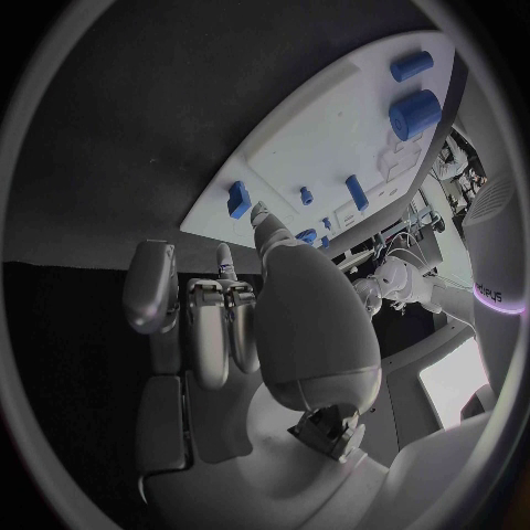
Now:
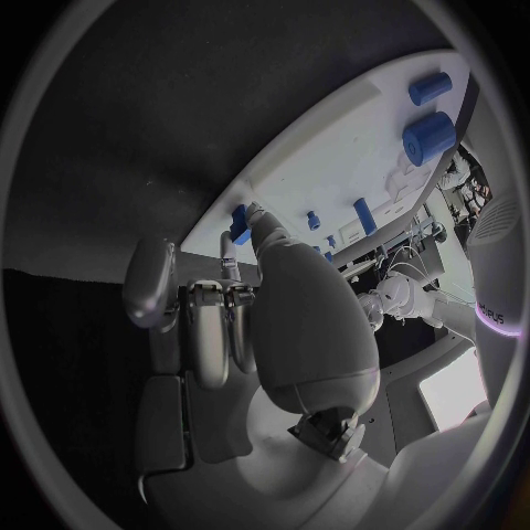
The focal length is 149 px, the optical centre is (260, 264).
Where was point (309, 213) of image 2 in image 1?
[302, 189]
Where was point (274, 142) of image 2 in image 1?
[266, 120]
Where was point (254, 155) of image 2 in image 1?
[248, 132]
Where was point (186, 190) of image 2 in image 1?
[185, 167]
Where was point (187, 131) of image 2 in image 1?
[187, 111]
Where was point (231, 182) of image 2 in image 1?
[227, 159]
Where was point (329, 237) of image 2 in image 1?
[325, 220]
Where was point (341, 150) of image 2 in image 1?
[328, 125]
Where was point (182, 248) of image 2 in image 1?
[182, 228]
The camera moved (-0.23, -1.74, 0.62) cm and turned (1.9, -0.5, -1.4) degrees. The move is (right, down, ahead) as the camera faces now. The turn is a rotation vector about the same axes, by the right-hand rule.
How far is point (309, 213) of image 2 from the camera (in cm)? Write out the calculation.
Match in image 1: (302, 189)
Lens distortion: too large to triangulate
Estimated depth: about 14.9 cm
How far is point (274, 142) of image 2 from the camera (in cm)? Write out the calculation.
Match in image 1: (266, 120)
Lens distortion: too large to triangulate
Estimated depth: about 9.1 cm
